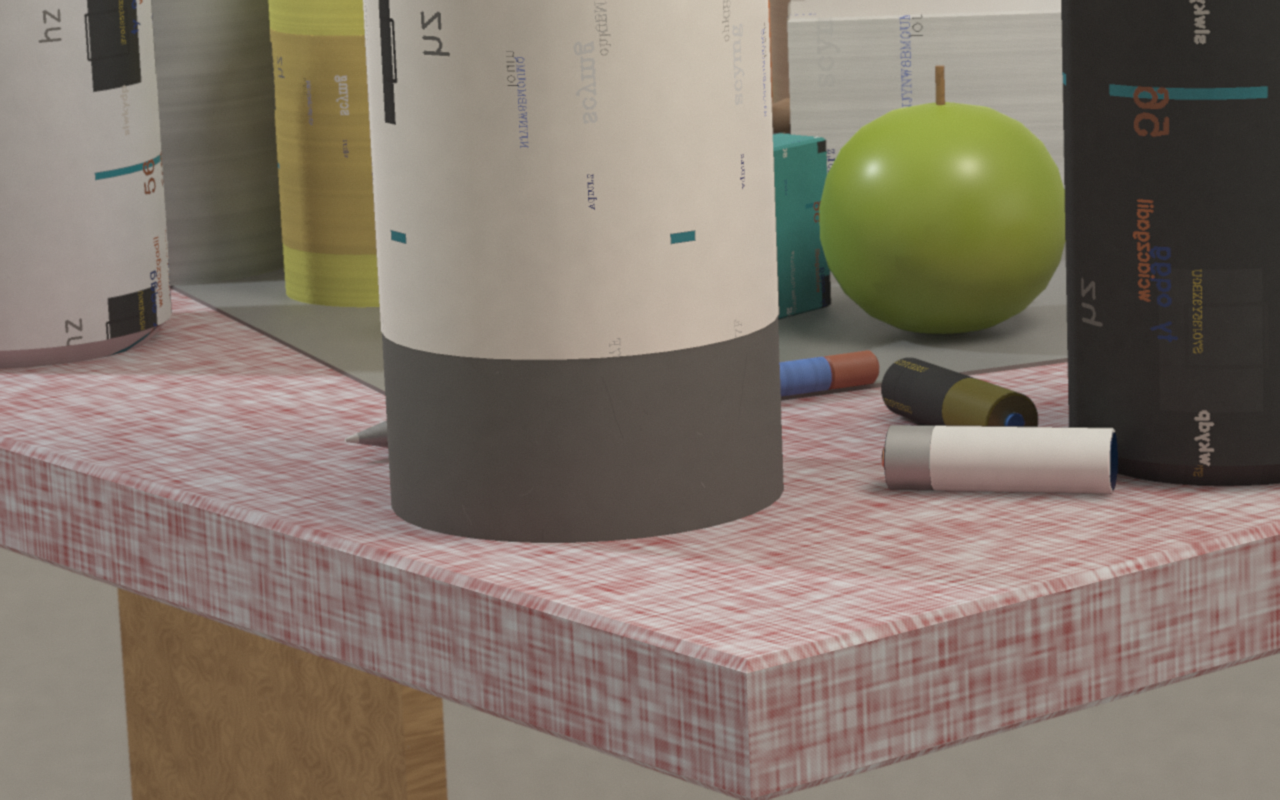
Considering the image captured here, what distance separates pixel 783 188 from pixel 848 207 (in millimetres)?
46

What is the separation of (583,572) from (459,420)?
0.050 metres

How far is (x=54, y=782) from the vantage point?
3265 mm

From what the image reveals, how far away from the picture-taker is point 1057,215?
3.402ft

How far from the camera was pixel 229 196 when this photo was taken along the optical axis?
3.847ft

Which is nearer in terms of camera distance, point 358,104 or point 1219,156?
point 1219,156

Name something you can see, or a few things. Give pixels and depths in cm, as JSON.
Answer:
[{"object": "battery", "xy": [1001, 459], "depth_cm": 87.6}]

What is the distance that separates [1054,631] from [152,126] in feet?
1.202

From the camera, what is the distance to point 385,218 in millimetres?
868

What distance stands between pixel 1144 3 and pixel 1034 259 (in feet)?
0.590

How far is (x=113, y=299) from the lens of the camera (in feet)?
3.505

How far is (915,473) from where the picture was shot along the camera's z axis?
34.72 inches

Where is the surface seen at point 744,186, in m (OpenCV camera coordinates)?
(0.022, -0.046, 0.859)

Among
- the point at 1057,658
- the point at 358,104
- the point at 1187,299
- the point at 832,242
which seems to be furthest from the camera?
the point at 358,104

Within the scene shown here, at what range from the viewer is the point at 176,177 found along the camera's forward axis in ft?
3.823

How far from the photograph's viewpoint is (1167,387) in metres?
0.874

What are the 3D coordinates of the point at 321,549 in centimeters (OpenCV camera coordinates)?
(-6.9, 3.2, 87.1)

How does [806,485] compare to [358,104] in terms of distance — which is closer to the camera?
[806,485]
